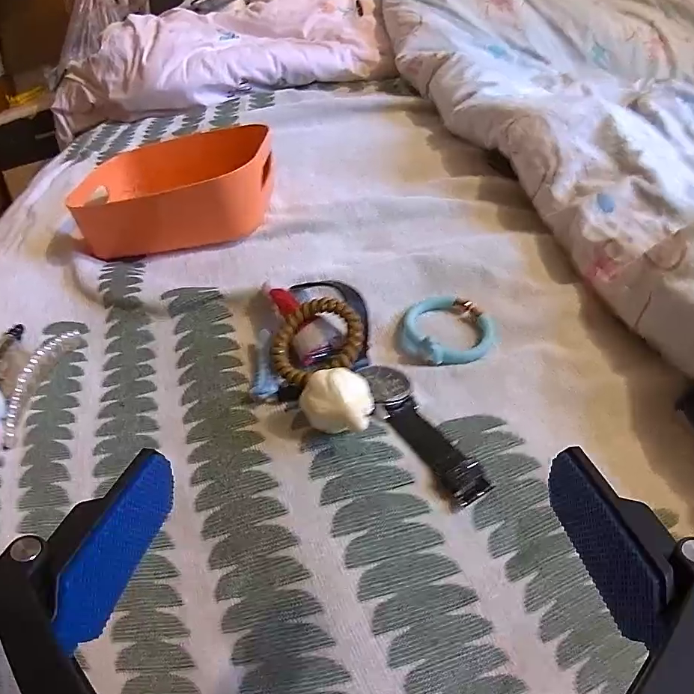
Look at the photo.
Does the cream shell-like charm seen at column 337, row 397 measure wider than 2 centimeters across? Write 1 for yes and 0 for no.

1

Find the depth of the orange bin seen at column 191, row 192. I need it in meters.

0.350

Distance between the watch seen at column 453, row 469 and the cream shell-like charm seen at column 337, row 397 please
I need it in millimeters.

67

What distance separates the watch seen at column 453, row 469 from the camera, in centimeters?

21.6

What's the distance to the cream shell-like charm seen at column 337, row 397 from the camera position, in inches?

8.7

